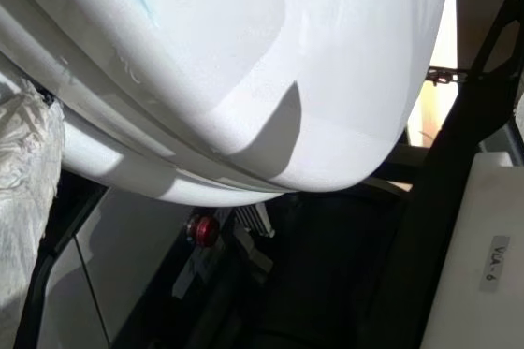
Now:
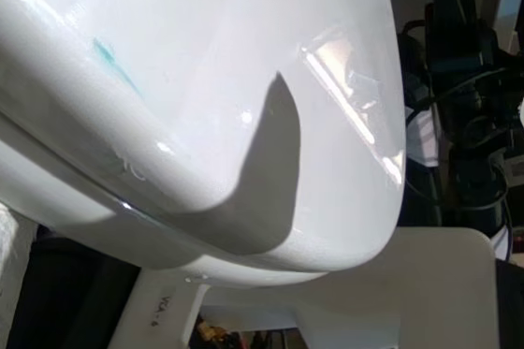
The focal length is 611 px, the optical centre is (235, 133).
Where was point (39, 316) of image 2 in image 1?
[328, 262]
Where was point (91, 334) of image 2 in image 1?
[410, 285]
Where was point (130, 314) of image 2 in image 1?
[455, 266]
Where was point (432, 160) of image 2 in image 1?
out of view
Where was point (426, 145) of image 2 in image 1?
out of view
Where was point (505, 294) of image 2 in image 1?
out of view
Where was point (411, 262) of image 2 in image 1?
out of view
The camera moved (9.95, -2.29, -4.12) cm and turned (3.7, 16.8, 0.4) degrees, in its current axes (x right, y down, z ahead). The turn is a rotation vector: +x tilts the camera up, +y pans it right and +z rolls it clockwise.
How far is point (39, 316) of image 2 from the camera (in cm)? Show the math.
Match in image 1: (328, 262)
Lens distortion: small
Without the rotation = (328, 262) rotated by (-3.7, -16.8, -0.4) degrees = (149, 304)
Disparity in x = 149 − 39 = 110 px
Pixels from centre = 149 − 235 = -86 px
Depth = (focal length × move right − pixels from centre × move ahead) / disparity = (611 × 9.95 − (-86) × (-4.12)) / 110 = (6079.45 − 354.32) / 110 = 5725.13 / 110 = 52.0 cm
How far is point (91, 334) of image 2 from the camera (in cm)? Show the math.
Match in image 1: (410, 285)
Lens distortion: small
Without the rotation = (410, 285) rotated by (-3.7, -16.8, -0.4) degrees = (229, 320)
Disparity in x = 229 − 91 = 138 px
Pixels from centre = 229 − 235 = -6 px
Depth = (focal length × move right − pixels from centre × move ahead) / disparity = (611 × 9.95 − (-6) × (-4.12)) / 138 = (6079.45 − 24.72) / 138 = 6054.73 / 138 = 43.9 cm
